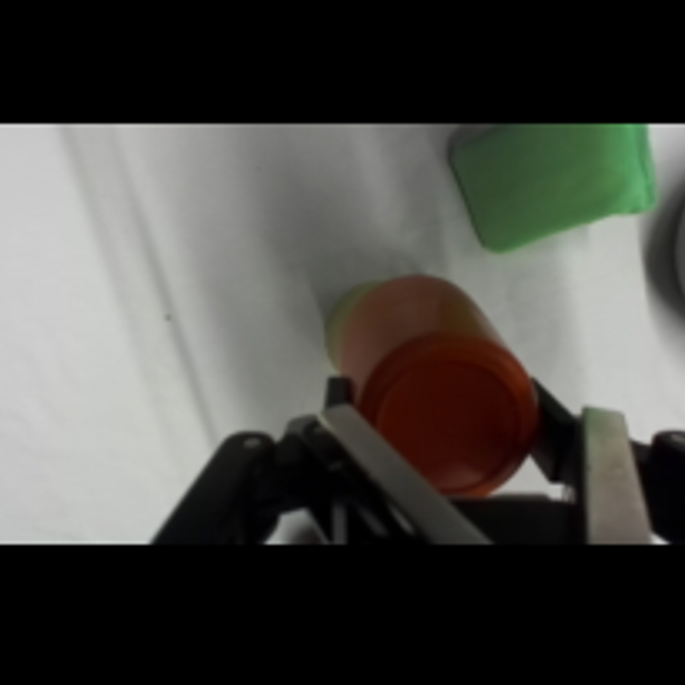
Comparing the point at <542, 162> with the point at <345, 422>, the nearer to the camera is the point at <345, 422>.
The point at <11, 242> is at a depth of 263 mm.
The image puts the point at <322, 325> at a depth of 279 mm.
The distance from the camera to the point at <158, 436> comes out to 286 mm.
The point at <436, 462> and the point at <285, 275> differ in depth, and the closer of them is the point at <436, 462>.
